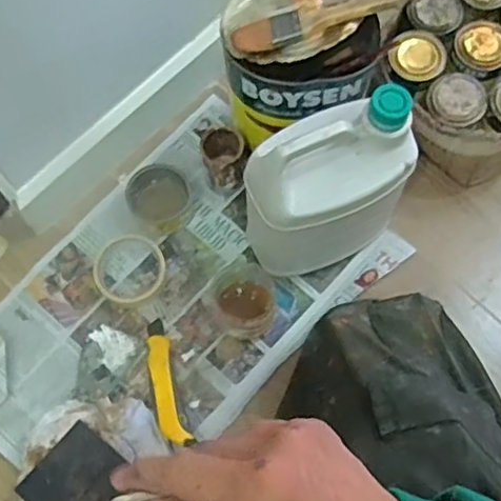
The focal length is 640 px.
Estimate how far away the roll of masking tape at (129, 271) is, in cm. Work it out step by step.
Edge pixels: (92, 272), (167, 272)
Real size across the view ≈ 9.6 cm
Apparent size = 167 − 92 = 75 px
Depth = focal length × real size ÷ apparent size = 640 × 9.6 ÷ 75 = 81.9 cm
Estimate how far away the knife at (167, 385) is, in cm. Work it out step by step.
Edge pixels: (149, 323), (180, 447)
Real size across the view ≈ 15.7 cm
Apparent size = √((180 − 149)² + (447 − 323)²) = 128 px
Depth = focal length × real size ÷ apparent size = 640 × 15.7 ÷ 128 = 78.5 cm
